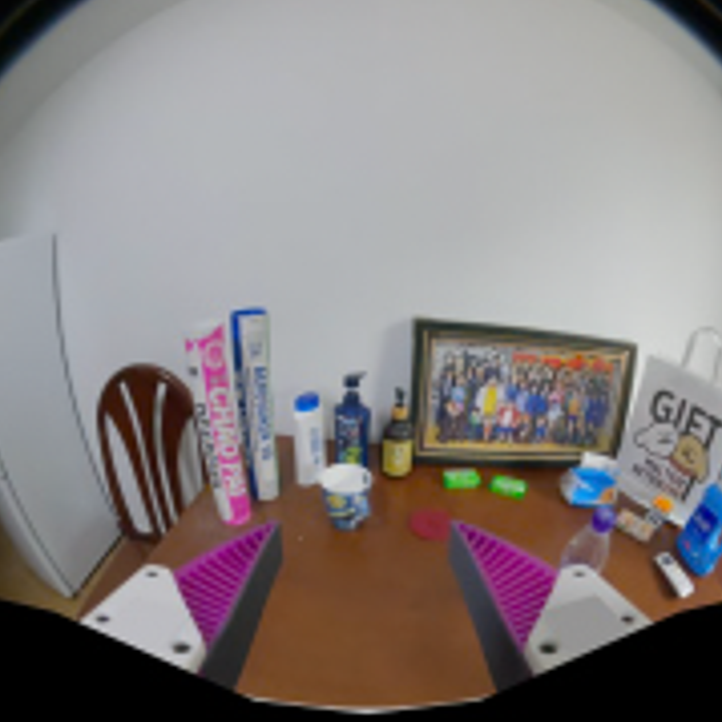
What's the depth of the spot at pixel [292, 215] in this frame (millimeters)? 793 mm
How far into the scene is the spot at pixel [280, 312], counting from the camera (millimeters)? 861 mm
Say how far the spot at pixel [284, 486] is from the spot at pixel [542, 215]. Report lengths in millimeters. 887 mm
the depth at the spot at pixel [562, 389] (millimeters)? 766 mm
Could you estimate how far the spot at pixel [127, 183] is from the camera (millimeters)? 790 mm
Camera distance of the spot at pixel [542, 215] (millimeters)? 730 mm
